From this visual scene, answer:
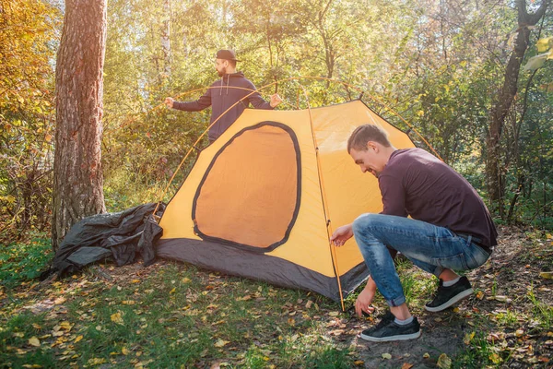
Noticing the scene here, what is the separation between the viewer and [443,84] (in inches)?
259

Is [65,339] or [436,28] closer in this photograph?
[65,339]

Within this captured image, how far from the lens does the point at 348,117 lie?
355 centimetres

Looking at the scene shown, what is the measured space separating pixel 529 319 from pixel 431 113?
496 centimetres

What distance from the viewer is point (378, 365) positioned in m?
2.25

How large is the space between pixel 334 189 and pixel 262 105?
49.3 inches

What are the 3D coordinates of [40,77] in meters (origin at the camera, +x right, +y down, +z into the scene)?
(-3.02, -1.37, 5.37)

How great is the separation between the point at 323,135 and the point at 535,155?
412cm

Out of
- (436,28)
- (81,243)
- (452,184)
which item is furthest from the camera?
(436,28)

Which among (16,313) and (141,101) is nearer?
(16,313)

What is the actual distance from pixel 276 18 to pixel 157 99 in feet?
9.81

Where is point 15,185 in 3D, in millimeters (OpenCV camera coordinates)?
(-3079, 16, 4957)

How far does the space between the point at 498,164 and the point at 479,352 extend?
3332mm

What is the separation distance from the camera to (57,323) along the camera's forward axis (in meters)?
2.86

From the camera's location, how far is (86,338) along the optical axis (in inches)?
104

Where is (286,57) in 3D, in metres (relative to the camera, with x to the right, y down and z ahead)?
(0.22, -2.91, 9.66)

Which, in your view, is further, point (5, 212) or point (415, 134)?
point (415, 134)

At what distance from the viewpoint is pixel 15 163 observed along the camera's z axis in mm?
4883

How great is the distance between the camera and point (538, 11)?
198 inches

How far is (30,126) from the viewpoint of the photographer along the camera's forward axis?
5.27 metres

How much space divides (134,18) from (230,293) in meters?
12.6

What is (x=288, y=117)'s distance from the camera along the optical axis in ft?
11.8

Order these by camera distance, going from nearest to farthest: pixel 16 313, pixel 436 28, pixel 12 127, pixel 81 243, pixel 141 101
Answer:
pixel 16 313, pixel 81 243, pixel 12 127, pixel 141 101, pixel 436 28
